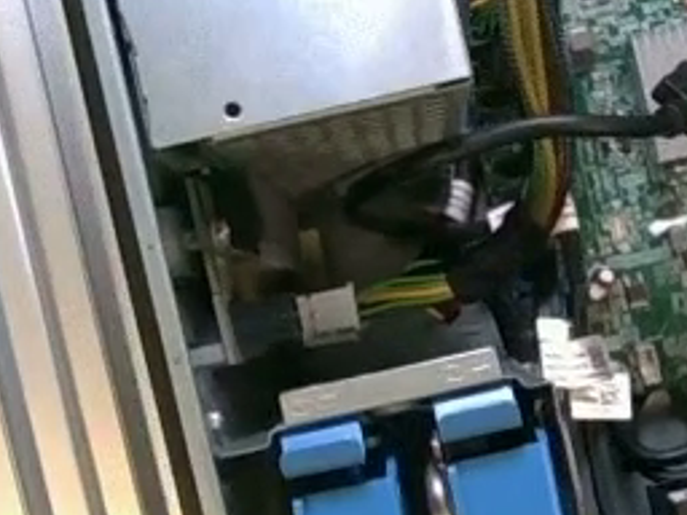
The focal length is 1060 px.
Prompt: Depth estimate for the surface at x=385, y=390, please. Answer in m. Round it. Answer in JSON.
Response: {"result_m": 0.21}

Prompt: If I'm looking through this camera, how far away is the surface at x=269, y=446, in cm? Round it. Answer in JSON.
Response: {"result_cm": 21}

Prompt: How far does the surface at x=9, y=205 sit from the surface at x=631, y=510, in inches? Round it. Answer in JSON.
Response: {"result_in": 10}

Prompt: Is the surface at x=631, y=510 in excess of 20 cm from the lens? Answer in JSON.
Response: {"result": true}

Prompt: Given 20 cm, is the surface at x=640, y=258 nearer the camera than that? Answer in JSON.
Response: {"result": false}

